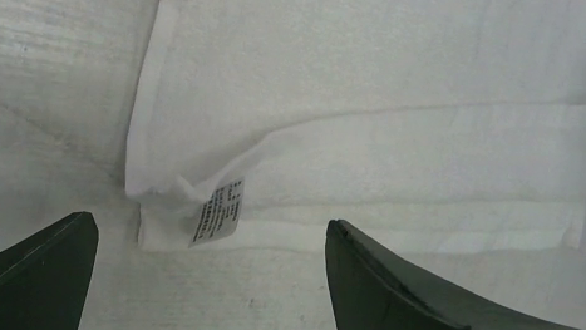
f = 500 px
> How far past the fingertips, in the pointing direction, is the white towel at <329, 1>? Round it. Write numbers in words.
Fourteen centimetres
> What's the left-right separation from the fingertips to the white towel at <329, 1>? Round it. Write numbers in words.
Right: five centimetres
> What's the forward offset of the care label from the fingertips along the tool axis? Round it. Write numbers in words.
Four centimetres
